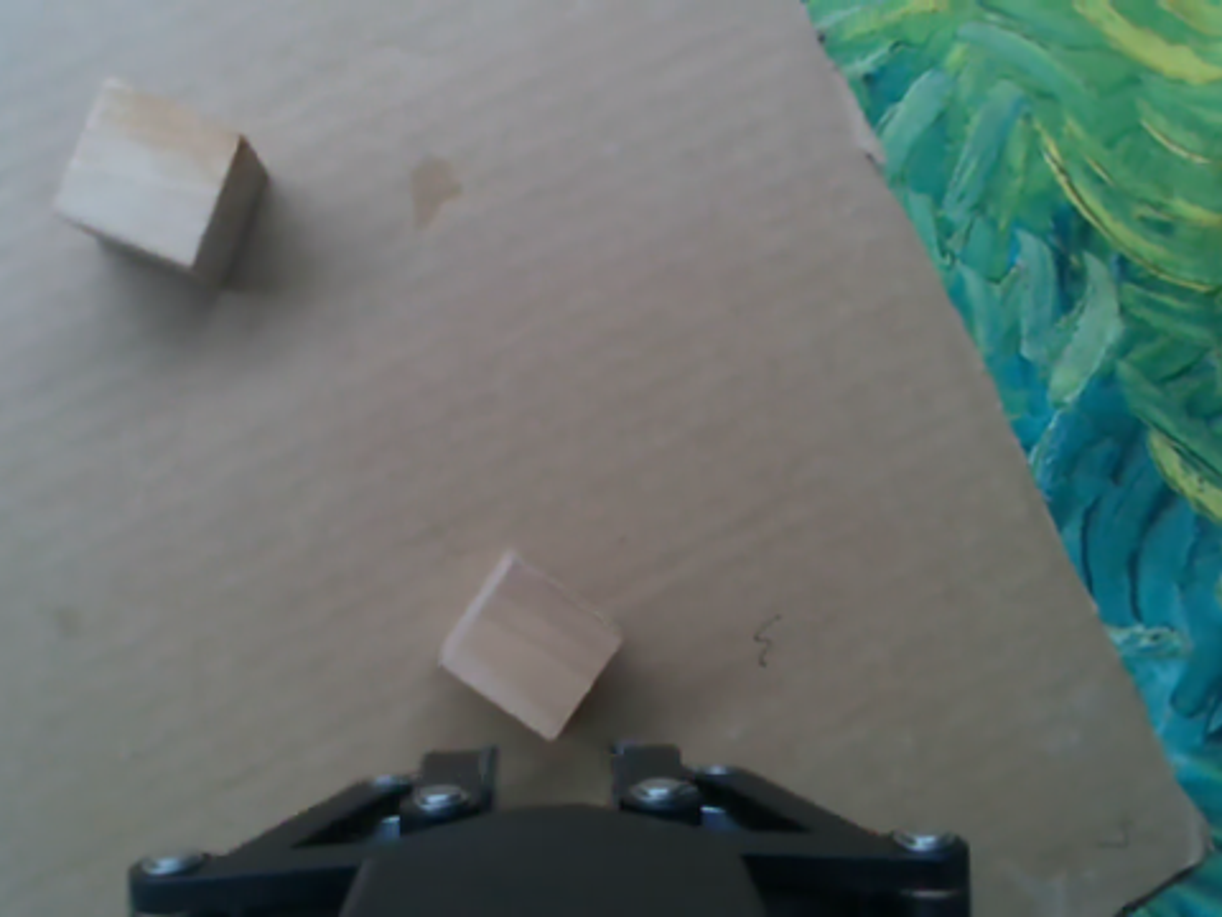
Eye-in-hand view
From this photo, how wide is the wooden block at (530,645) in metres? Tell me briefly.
About 0.031 m.
